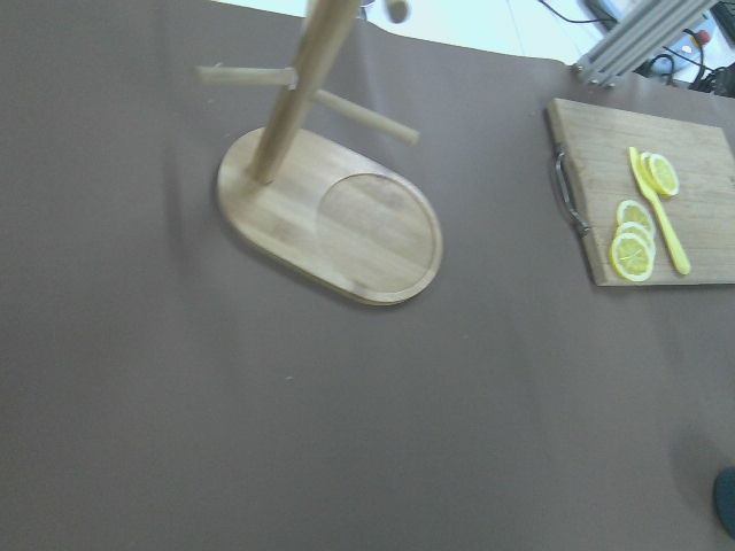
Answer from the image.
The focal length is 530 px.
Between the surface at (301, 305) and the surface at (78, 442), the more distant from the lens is the surface at (301, 305).
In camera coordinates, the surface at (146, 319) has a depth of 396 mm.
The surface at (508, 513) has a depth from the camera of 454 mm.
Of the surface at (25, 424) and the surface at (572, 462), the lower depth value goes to the surface at (25, 424).
